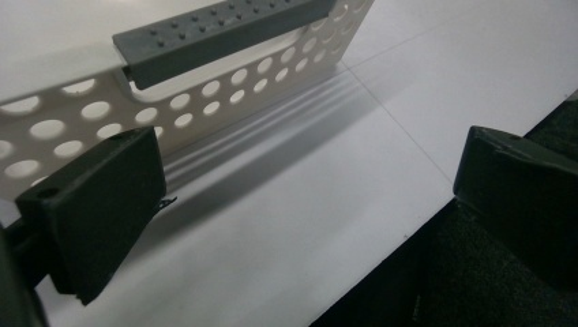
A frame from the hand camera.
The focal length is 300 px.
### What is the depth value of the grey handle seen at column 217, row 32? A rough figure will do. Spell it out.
nine centimetres

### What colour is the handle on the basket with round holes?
Dark grey

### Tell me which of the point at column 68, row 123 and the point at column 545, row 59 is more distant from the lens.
the point at column 545, row 59

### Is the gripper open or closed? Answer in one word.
Open

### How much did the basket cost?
Can't tell from the photo

